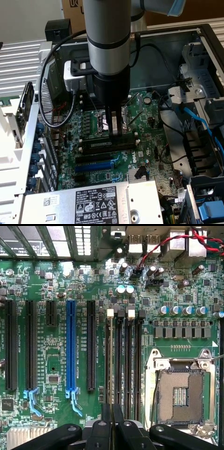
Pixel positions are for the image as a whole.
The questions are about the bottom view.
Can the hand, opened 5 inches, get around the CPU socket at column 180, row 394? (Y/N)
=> Y
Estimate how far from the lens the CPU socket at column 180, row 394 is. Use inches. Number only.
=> 7.7
